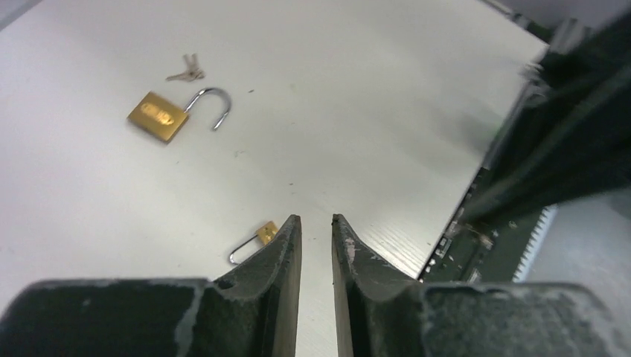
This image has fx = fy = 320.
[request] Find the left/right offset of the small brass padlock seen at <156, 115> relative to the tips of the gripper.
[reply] My estimate is 0.225 m to the left.
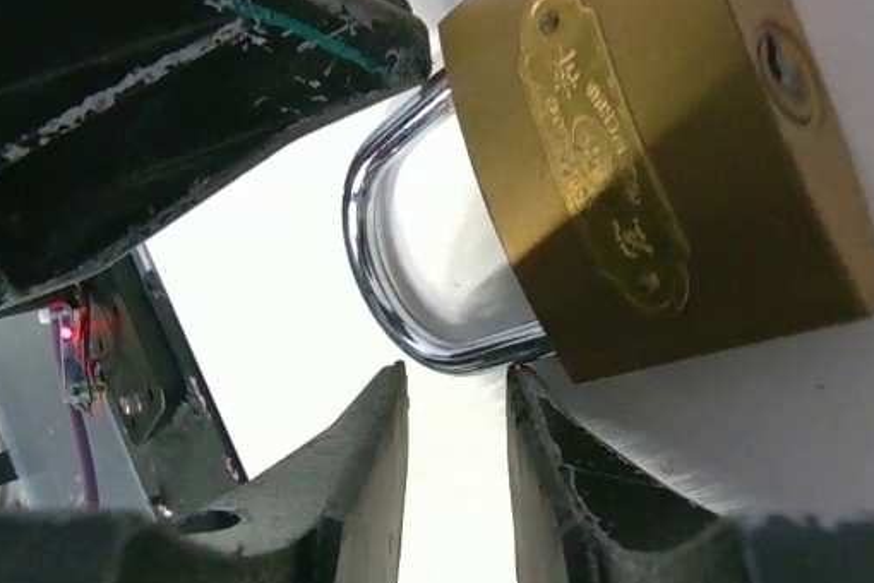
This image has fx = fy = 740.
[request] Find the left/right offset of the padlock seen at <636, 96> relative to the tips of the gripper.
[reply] My estimate is 0.024 m to the right.
